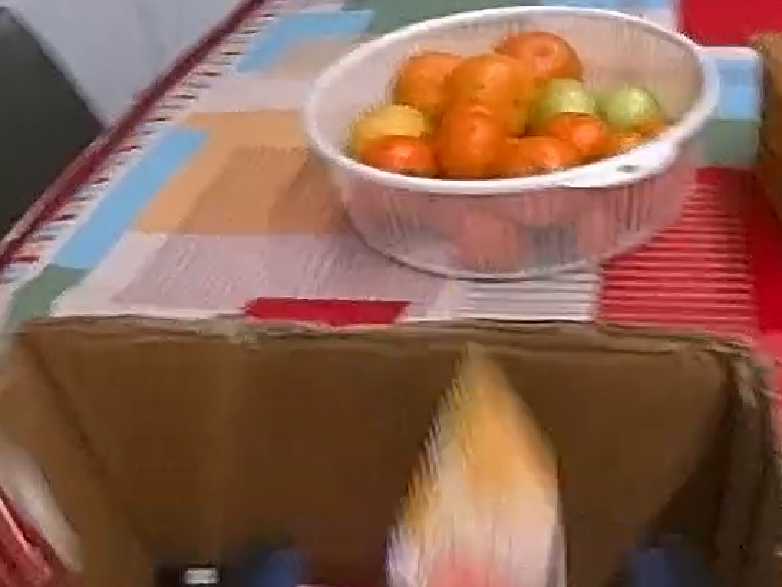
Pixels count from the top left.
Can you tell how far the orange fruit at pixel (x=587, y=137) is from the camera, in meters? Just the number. 0.501
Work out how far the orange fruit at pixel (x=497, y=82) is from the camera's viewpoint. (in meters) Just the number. 0.558
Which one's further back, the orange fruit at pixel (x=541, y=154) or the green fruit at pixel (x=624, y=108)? green fruit
